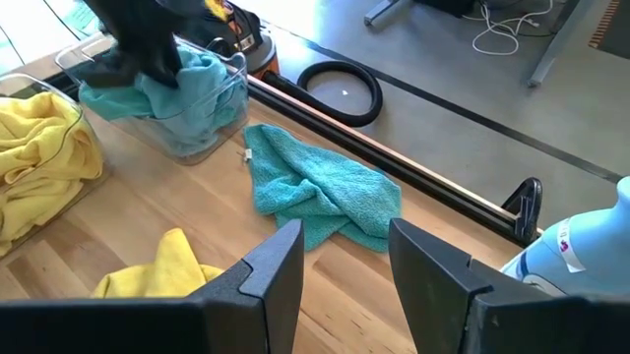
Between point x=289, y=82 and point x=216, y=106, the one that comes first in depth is point x=216, y=106.
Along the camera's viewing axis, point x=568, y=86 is 2.022 m out.
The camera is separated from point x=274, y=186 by 0.438 m.
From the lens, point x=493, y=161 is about 1.626 m away.
